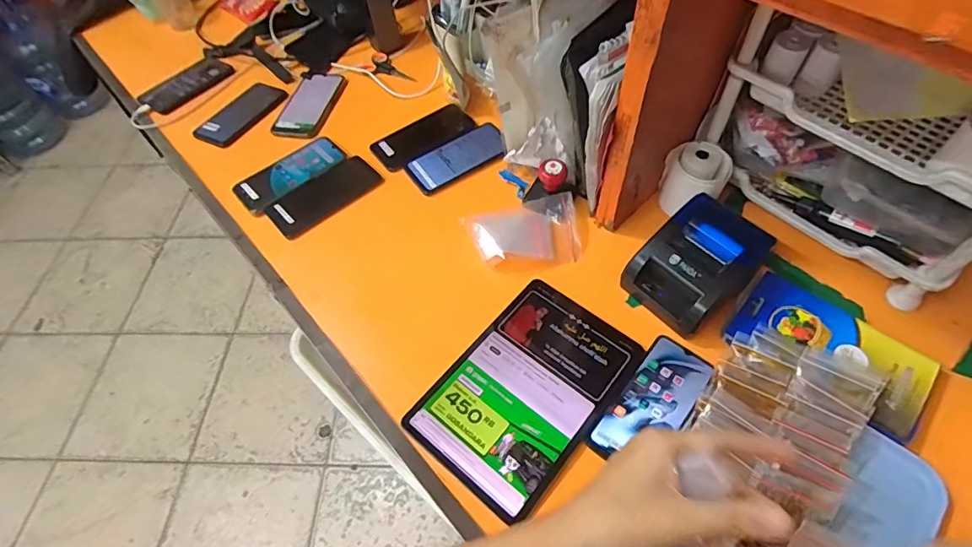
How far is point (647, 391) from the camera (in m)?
0.527
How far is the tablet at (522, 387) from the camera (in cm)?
54.6
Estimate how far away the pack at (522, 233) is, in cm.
65.0
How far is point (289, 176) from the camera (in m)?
0.736
